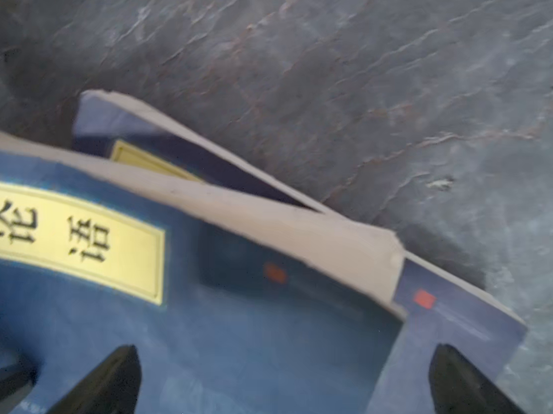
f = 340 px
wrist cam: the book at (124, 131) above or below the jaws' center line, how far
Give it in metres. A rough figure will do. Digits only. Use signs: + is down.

-0.04

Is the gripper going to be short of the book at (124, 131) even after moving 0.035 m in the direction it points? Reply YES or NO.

YES

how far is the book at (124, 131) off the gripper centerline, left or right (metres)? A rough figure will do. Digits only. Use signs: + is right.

-0.06

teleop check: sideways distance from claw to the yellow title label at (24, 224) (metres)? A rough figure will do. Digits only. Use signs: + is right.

-0.09

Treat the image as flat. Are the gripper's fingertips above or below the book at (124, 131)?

below

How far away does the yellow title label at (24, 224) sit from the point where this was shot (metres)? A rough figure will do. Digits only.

0.12

